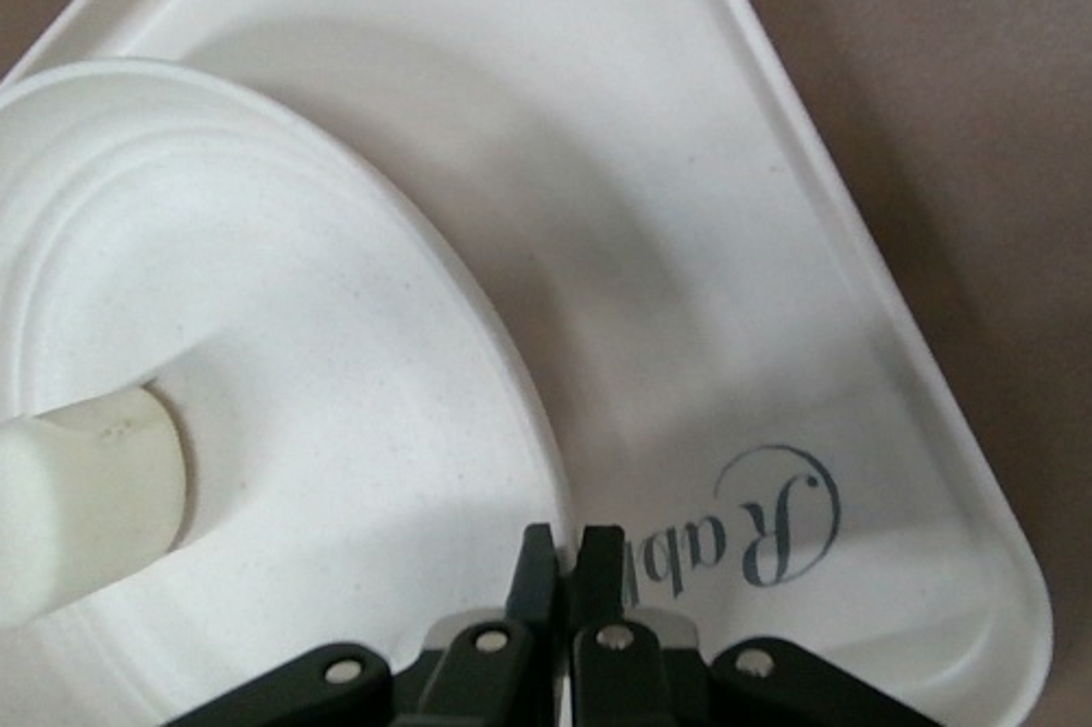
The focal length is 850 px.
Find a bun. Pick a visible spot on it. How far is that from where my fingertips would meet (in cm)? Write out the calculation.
Where the fingertips would meet: at (574, 570), depth ≈ 16.4 cm
Bun: at (57, 490), depth ≈ 16.6 cm
Ahead = object depth - fingertip depth = 16.6 - 16.4 = 0.2 cm
Right of the fingertips ≈ -10.3 cm
Down from the fingertips ≈ -1.5 cm
Total distance = sqrt(ahead^2 + right^2 + down^2) = sqrt(0.2^2 + (-10.3)^2 + (-1.5)^2) = 10.4 cm
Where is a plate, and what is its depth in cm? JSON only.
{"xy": [322, 328], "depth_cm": 17.2}
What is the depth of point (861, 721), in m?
0.097
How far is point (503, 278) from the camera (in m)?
0.178
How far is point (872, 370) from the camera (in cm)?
15.2
